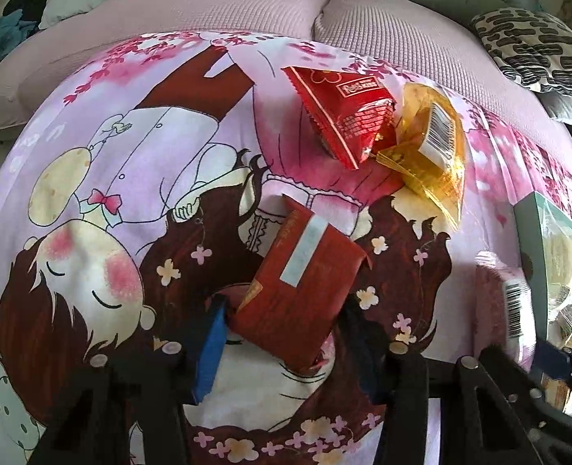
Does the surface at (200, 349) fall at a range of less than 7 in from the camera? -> yes
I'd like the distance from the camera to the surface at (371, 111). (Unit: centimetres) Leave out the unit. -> 12.2
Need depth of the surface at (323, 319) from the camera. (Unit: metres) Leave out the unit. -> 0.103
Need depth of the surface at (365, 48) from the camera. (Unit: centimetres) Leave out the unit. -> 27.2
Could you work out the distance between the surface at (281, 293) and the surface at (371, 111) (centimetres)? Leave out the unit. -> 10.6
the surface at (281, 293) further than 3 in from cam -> yes
